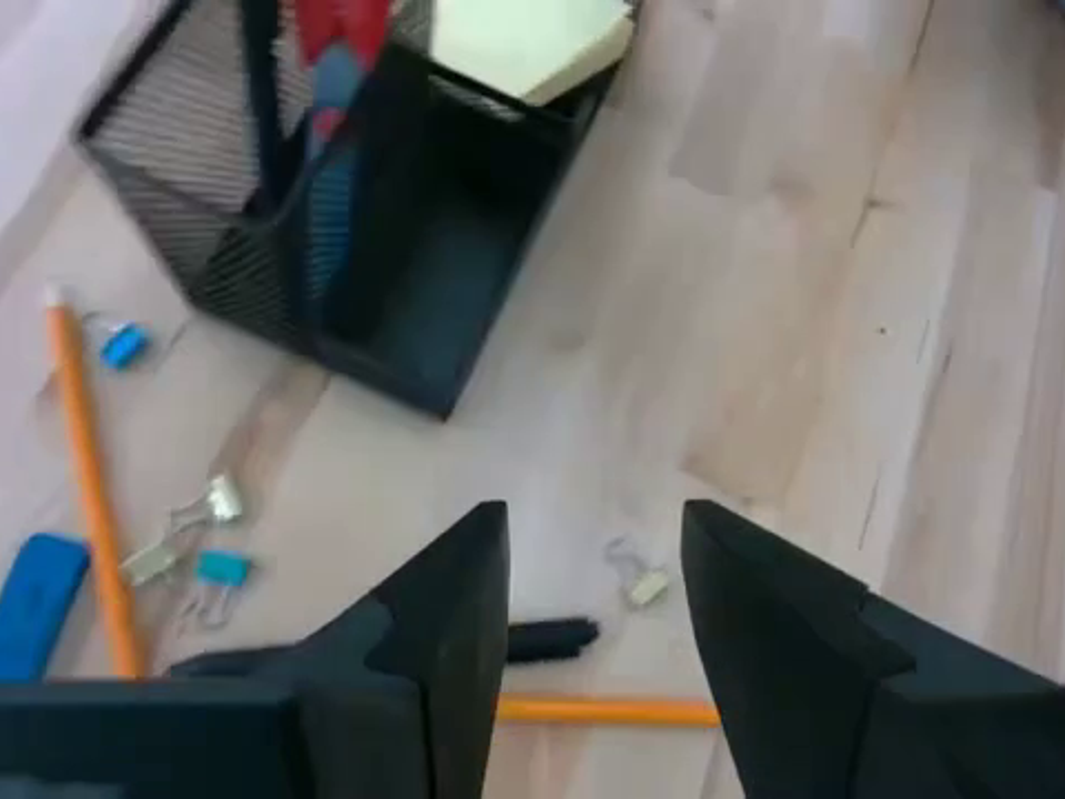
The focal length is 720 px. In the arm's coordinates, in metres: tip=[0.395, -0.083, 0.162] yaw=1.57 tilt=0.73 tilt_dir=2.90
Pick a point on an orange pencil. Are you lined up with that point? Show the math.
Orange pencil: at (92, 482)
Going straight down, the gripper lands at: (469, 613)
Offset right in the image ≈ -0.129 m
Offset up in the image ≈ 0.039 m
Image right, in the arm's axes = (cos(yaw), sin(yaw)) = (cos(1.57), sin(1.57)) = (0.001, 1.000)
Image up, in the arm's axes = (-sin(yaw), cos(yaw)) = (-1.000, 0.001)
Move = offset right · image right + offset up · image up = -0.129 · (0.001, 1.000) + 0.039 · (-1.000, 0.001) = (-0.039, -0.129) m
Target = tip + move = (0.395, -0.083) + (-0.039, -0.129) = (0.356, -0.212) m
Length of the move = √((-0.039)² + (-0.129)²) = 0.135 m
Lined up (within 0.02 m)? 0.135 ≥ 0.02, so no
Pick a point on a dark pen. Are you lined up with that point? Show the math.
Dark pen: at (549, 640)
Going straight down, the gripper lands at: (469, 613)
Offset right in the image ≈ 0.026 m
Offset up in the image ≈ -0.009 m
Image right, in the arm's axes = (cos(yaw), sin(yaw)) = (cos(1.57), sin(1.57)) = (0.001, 1.000)
Image up, in the arm's axes = (-sin(yaw), cos(yaw)) = (-1.000, 0.001)
Move = offset right · image right + offset up · image up = 0.026 · (0.001, 1.000) + (-0.009) · (-1.000, 0.001) = (0.009, 0.026) m
Target = tip + move = (0.395, -0.083) + (0.009, 0.026) = (0.404, -0.057) m
Length of the move = √(0.009² + 0.026²) = 0.028 m
Lined up (within 0.02 m)? 0.028 ≥ 0.02, so no
